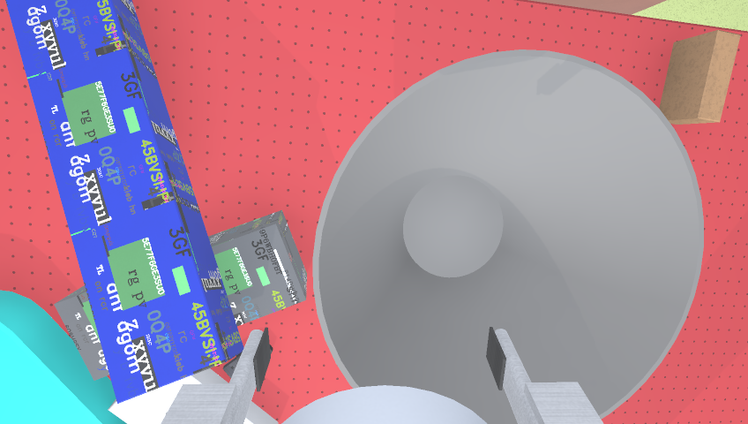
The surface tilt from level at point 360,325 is 60 degrees.
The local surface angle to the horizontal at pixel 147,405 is 0 degrees.
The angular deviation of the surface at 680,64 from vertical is 0 degrees.
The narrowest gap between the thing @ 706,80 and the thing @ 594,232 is 10 cm.
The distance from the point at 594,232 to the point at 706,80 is 13 cm.
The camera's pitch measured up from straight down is 12 degrees.
